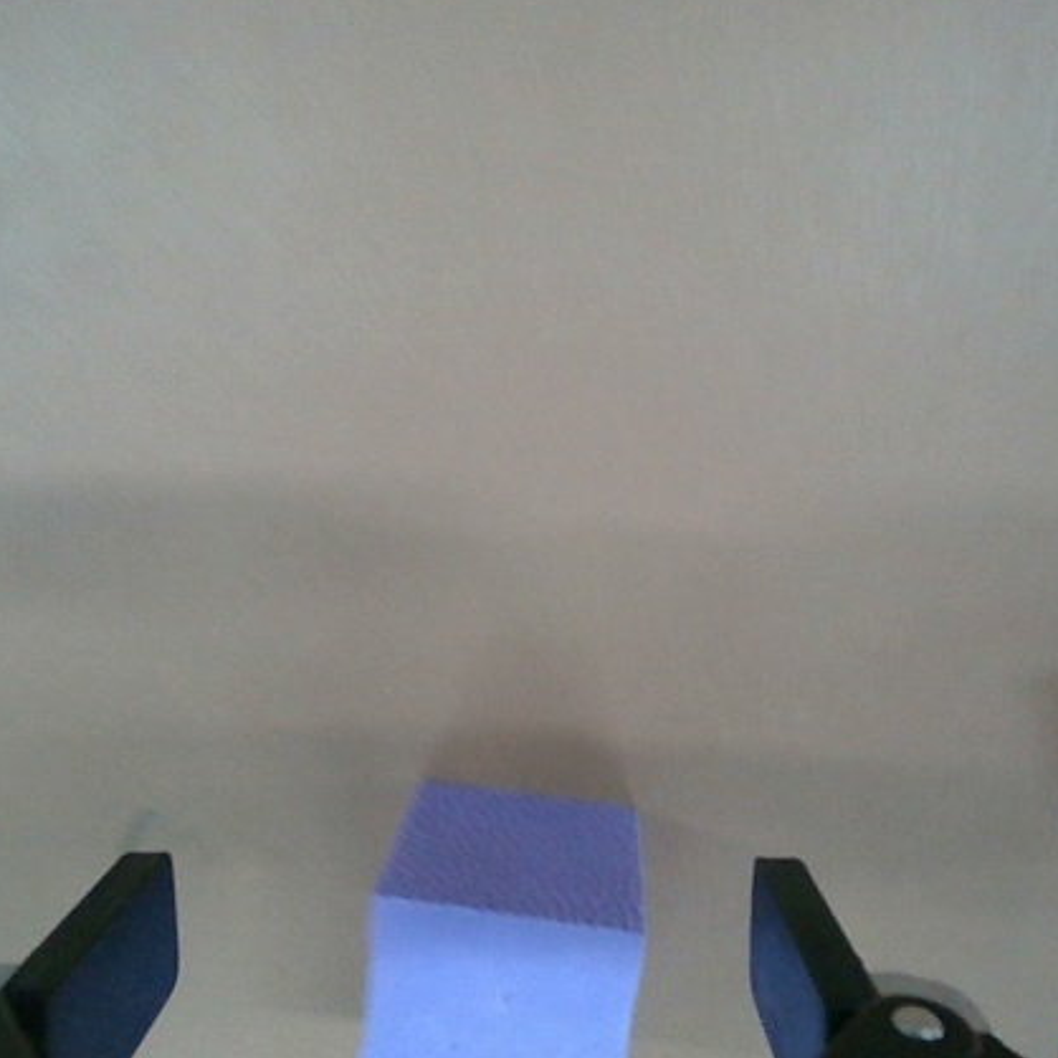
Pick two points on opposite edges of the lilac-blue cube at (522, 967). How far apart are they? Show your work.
Physical size ≈ 5.6 cm
Opposite edges: (371, 953), (638, 979)
Apparent size = √((638 - 371)² + (979 - 953)²) = 268 px
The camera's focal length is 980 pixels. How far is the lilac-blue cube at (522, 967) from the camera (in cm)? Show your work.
Depth = focal length · physical size / apparent size = 980 · 5.6 / 268 = 20.5 cm
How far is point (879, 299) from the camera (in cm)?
22.8
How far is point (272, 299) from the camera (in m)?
0.241
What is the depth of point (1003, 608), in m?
0.239
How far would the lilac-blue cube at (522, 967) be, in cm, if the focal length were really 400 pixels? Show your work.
Depth = focal length · physical size / apparent size = 400 · 5.6 / 268 = 8.4 cm
